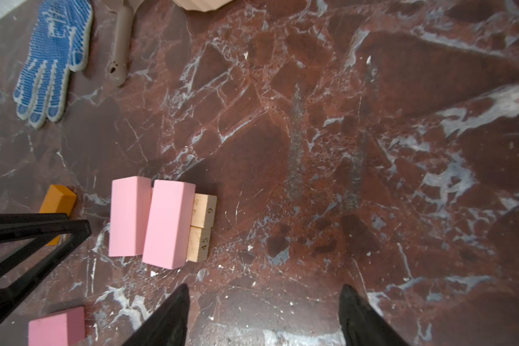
For moving the orange block near (59, 201) to the darker pink block near (57, 331), state the direction in the image: up or down.
down
Would moving the gripper left take it away from the orange block near (59, 201)?
no
The tan block near (199, 237) stays where it is. Does the orange block near (59, 201) need to be moved left or right to reach it?
right
